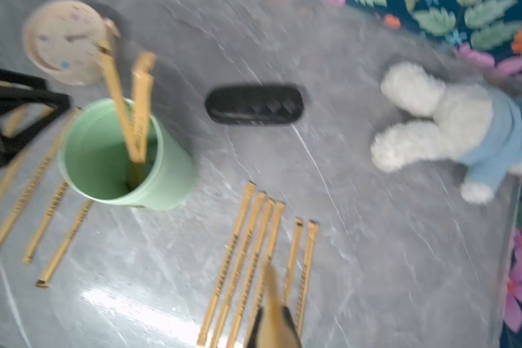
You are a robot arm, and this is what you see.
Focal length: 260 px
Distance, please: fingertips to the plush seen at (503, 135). 44.1 cm.
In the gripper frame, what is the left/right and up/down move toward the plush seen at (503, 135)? Right 33.3 cm; down 2.6 cm.
